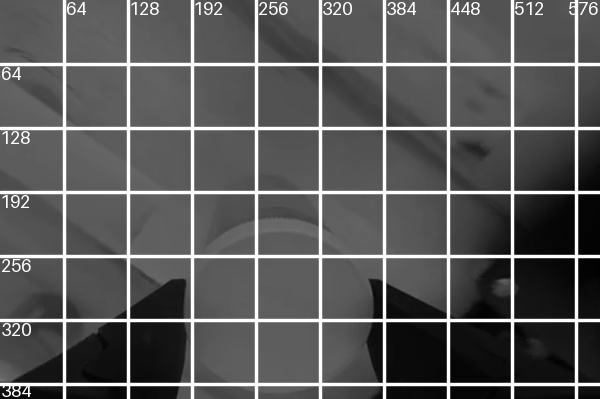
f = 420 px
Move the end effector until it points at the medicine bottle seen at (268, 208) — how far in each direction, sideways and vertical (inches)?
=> left: 0.1 / up: 0.8
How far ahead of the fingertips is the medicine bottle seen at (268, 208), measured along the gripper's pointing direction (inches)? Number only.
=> 0.5
